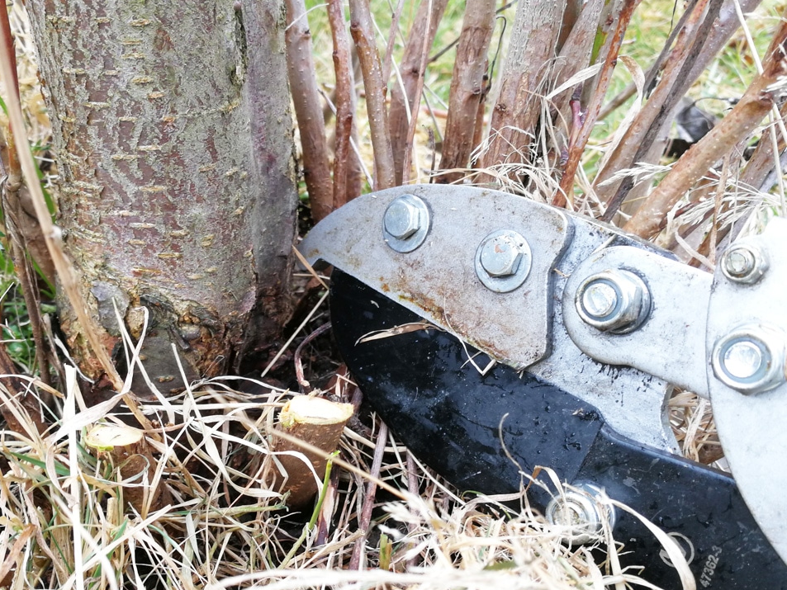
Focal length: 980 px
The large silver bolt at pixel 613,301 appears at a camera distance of 8.6 inches.
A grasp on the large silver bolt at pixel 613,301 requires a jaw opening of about 0.7 inches.
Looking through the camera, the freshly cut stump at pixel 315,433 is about 8.8 inches away.
